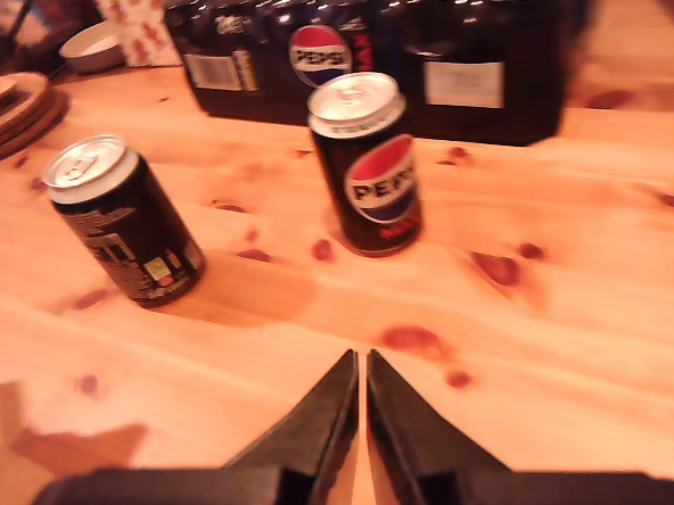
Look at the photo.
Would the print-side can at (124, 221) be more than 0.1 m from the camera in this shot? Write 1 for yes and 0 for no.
1
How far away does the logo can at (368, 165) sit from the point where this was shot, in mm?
About 316 mm.
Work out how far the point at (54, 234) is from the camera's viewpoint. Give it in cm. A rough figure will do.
About 49 cm.
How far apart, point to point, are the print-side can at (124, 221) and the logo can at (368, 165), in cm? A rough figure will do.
About 16 cm.
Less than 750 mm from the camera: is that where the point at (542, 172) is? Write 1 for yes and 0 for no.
1
